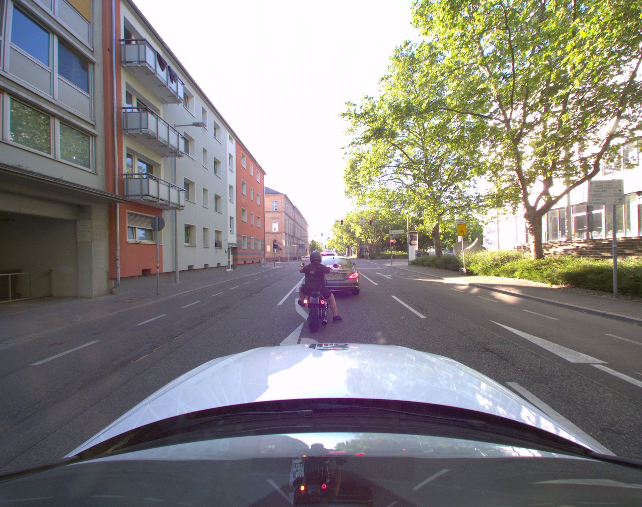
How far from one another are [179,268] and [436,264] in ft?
61.2

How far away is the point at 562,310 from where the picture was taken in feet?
20.9

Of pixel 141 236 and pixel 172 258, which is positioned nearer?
pixel 141 236

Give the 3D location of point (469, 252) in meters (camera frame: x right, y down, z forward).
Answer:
(9.59, 0.05, 16.03)

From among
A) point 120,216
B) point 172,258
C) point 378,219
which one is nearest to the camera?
point 120,216

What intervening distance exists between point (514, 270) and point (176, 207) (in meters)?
16.7

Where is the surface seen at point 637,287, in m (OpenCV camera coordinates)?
(8.97, 1.00, 6.91)

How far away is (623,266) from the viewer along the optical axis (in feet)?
25.6

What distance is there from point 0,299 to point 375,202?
26205 millimetres

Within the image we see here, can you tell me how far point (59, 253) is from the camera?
9.08 meters

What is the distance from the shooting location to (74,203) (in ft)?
27.5

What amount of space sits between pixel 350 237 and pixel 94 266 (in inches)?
2596

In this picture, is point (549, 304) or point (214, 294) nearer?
point (549, 304)

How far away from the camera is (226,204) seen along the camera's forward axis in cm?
2016

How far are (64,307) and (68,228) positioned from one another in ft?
11.0

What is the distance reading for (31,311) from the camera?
6832mm

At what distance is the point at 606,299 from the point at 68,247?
1802 centimetres

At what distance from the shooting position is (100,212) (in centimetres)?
920

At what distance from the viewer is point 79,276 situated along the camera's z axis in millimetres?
8875

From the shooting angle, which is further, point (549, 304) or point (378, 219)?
point (378, 219)

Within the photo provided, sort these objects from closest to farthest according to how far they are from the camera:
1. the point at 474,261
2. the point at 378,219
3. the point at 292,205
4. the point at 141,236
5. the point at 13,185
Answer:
the point at 13,185 → the point at 141,236 → the point at 474,261 → the point at 378,219 → the point at 292,205

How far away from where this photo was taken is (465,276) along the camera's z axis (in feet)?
45.9

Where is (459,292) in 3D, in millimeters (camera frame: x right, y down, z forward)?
(5177, 1532, 9267)
